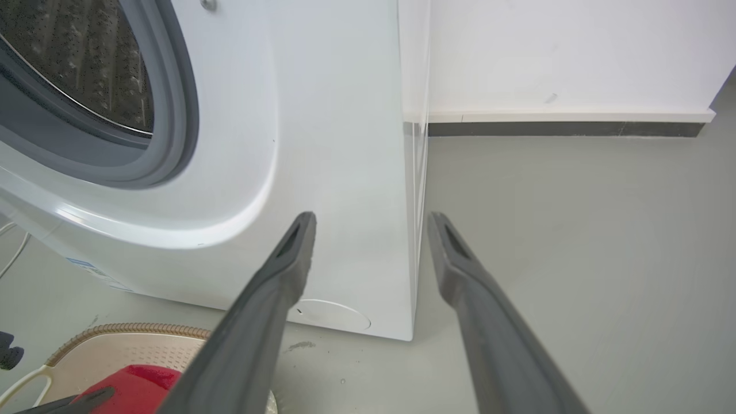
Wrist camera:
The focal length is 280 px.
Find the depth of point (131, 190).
Around 30.5 cm

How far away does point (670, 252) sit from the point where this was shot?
Around 48.7 cm

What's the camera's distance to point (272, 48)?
Around 14.2 cm

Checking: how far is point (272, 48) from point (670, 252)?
Around 71.6 cm

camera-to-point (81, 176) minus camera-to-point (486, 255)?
Around -23.6 cm

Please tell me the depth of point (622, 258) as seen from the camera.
Around 49.5 cm

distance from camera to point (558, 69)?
Around 65.2 cm

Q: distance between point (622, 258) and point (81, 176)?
Around 81.9 cm

